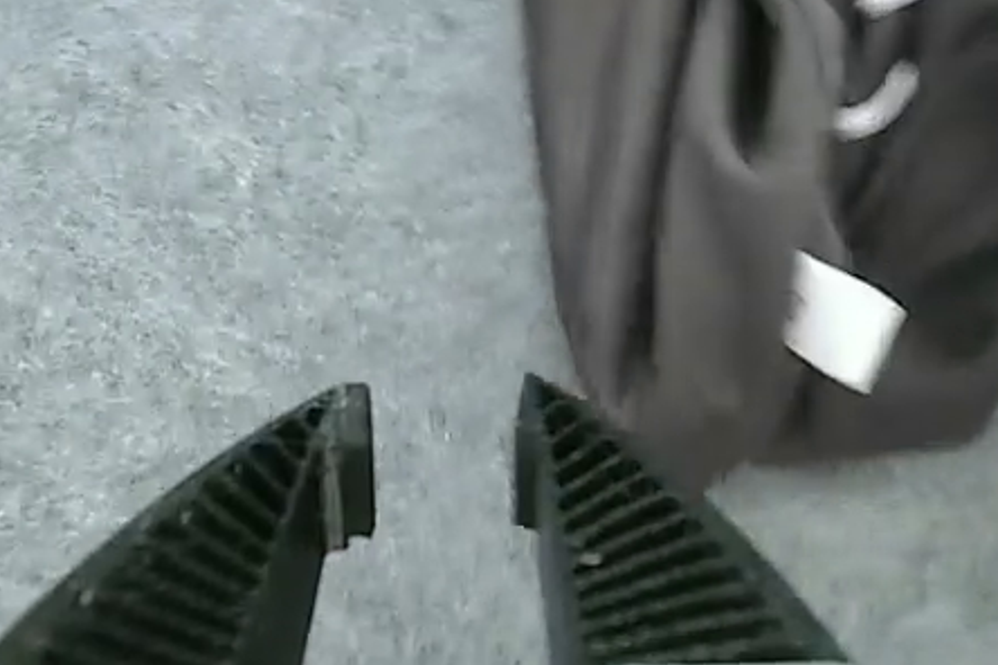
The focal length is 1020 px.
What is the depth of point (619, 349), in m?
0.21
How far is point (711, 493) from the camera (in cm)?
21.2
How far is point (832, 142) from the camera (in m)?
0.20
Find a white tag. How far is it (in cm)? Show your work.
Location: (844, 326)
Endpoints: (812, 364), (855, 278)
Size in pixels = √((855 - 812)² + (364 - 278)²) = 96 px
True size ≈ 1.8 cm
Depth = focal length · true size / size in pixels = 1020 · 1.8 / 96 = 19.1 cm
